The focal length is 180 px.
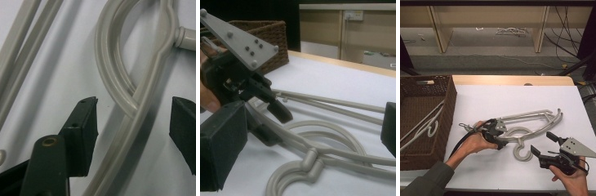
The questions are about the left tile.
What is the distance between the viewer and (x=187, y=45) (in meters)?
0.124

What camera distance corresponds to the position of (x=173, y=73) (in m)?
0.129

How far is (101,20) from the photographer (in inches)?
5.41

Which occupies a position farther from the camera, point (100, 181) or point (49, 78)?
point (49, 78)

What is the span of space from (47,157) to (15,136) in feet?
0.307

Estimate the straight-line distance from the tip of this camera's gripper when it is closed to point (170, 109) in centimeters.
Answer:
3.0

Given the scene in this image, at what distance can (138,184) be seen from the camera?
0.112m

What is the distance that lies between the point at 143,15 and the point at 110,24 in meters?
0.037

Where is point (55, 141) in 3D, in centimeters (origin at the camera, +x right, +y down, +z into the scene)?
(-1.6, 1.6, 6.9)

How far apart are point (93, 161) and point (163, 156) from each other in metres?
0.048

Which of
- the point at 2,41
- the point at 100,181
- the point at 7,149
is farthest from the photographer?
the point at 2,41

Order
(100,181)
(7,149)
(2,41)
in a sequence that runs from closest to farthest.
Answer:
(100,181) → (7,149) → (2,41)

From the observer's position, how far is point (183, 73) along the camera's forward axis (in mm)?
128

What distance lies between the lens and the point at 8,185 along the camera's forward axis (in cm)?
6.5

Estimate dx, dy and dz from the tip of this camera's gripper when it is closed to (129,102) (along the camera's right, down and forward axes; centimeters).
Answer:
(-0.2, -0.5, 0.7)

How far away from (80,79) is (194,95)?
0.088 meters

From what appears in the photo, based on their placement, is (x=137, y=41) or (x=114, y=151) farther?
(x=137, y=41)

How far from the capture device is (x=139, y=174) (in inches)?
4.48

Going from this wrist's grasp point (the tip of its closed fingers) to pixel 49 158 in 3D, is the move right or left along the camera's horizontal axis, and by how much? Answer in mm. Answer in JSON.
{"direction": "left", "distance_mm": 40}

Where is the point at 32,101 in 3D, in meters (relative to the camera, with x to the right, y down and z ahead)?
(-0.052, 0.003, 0.149)

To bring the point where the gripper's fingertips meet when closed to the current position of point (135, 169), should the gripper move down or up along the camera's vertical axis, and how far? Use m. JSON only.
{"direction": "down", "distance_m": 0.040}

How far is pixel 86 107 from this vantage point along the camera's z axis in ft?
0.298

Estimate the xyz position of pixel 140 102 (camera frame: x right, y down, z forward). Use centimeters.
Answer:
(2.9, 0.3, 11.8)

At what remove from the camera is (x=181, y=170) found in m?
0.108

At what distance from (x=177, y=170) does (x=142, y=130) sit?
0.112 ft

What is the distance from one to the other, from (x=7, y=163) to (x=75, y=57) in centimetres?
9.4

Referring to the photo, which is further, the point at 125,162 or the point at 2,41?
the point at 2,41
